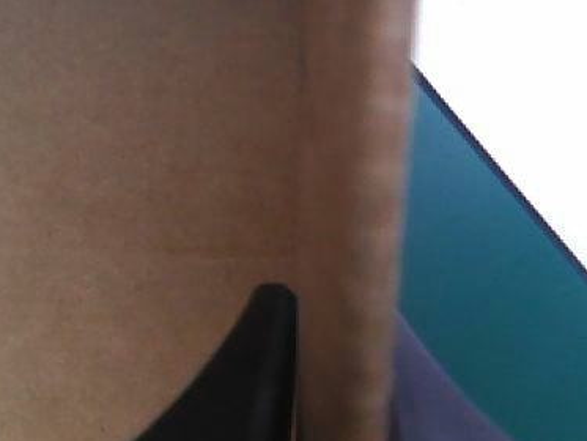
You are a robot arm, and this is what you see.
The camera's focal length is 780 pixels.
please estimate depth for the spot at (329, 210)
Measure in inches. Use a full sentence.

Along the camera's viewing axis, the spot at (329, 210) is 6.2 inches out.

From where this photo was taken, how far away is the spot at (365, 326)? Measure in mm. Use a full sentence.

The range from the camera to the spot at (365, 326) is 104 millimetres.

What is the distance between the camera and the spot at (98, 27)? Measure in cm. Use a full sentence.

From the lens, the spot at (98, 27) is about 14.5 centimetres away.

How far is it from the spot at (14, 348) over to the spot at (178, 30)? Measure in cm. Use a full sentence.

A straight line from the spot at (14, 348) to the spot at (178, 30) would be 7.8 centimetres long.

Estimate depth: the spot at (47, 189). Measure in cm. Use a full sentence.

Seen from the camera, the spot at (47, 189) lies at a depth of 15.8 centimetres.

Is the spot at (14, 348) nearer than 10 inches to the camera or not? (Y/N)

Y

